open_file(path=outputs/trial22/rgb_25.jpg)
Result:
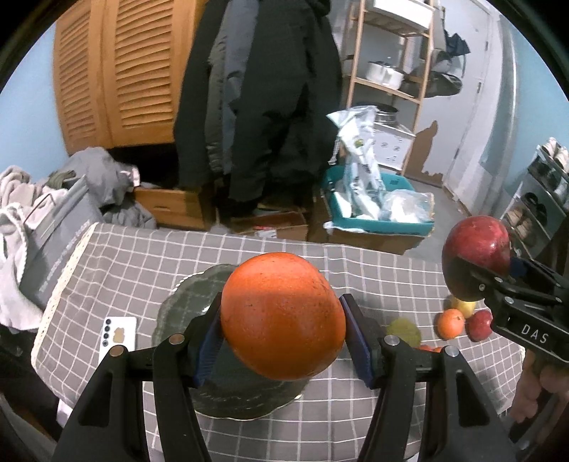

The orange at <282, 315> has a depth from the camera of 3.0 in.
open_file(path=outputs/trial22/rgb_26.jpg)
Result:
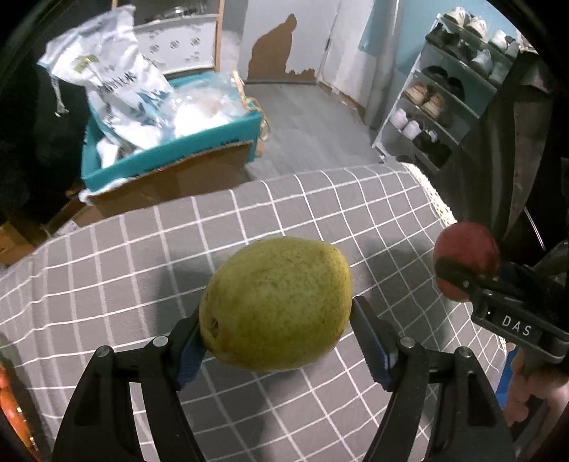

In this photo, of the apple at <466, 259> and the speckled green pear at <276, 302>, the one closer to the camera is the speckled green pear.
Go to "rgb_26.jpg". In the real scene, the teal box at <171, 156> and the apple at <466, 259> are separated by 16.1 in, point to point.
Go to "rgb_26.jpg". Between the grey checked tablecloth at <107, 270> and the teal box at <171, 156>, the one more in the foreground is the grey checked tablecloth.
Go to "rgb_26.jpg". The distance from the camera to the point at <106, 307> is 5.9 in.
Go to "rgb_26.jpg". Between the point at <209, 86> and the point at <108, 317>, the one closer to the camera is the point at <108, 317>.
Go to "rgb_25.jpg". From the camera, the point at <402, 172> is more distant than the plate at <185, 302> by 17.2 in.
